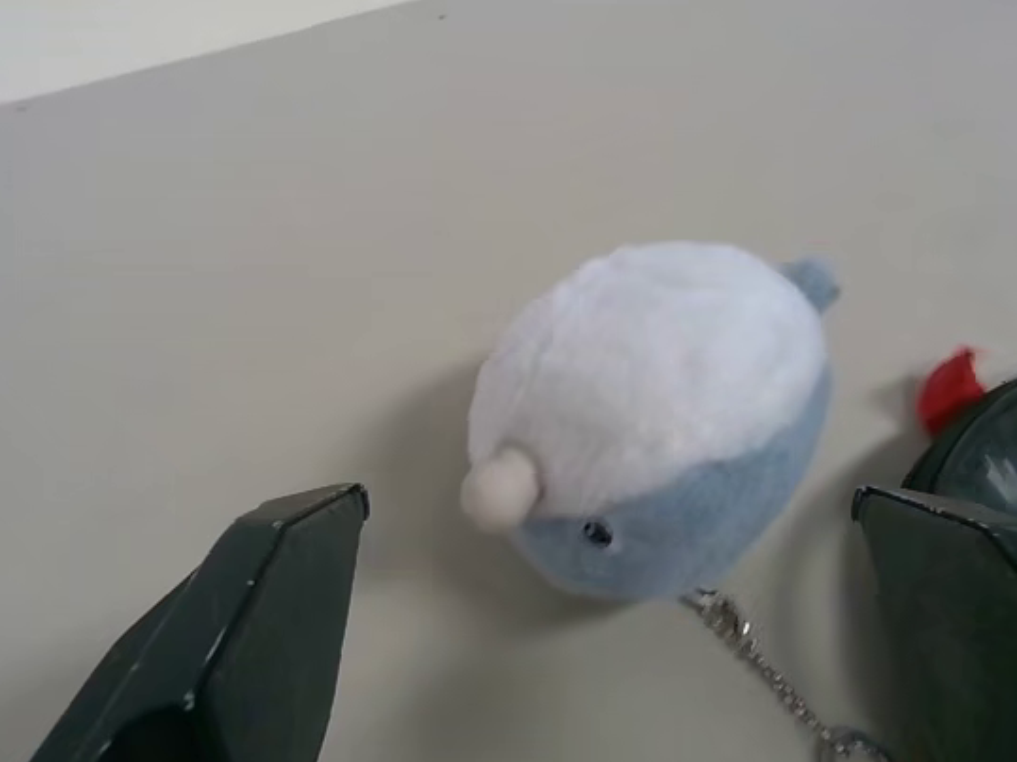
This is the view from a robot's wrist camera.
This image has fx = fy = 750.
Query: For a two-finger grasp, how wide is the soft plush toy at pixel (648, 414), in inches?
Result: ~2.6 inches
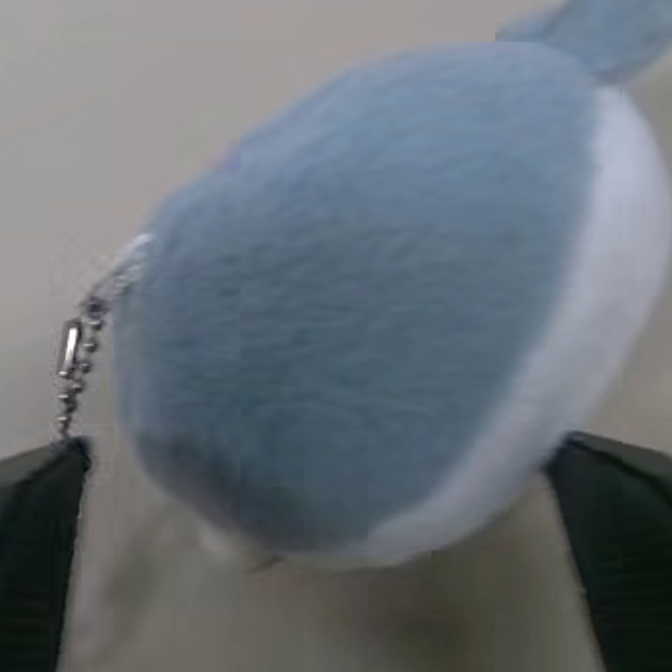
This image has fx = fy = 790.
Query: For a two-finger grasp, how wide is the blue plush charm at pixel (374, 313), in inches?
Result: ~2.2 inches
